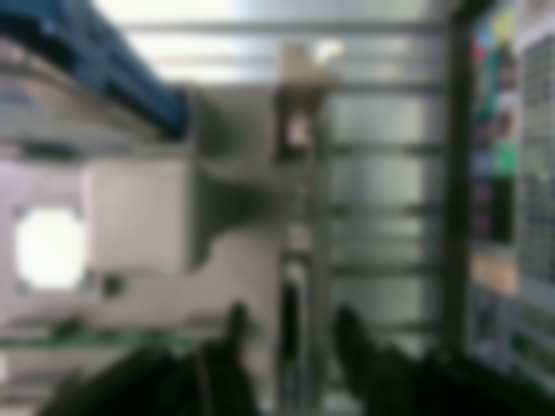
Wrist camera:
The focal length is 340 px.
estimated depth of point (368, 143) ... 224 mm
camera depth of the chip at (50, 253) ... 206 mm
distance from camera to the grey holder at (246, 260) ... 223 mm
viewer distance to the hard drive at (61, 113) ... 124 mm
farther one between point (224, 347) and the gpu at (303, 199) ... The gpu at (303, 199)
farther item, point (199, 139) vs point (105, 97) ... Point (199, 139)
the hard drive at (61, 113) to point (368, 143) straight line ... 172 mm
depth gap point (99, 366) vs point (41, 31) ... 147 mm
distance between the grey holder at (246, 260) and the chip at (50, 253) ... 120 mm
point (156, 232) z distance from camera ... 81 mm
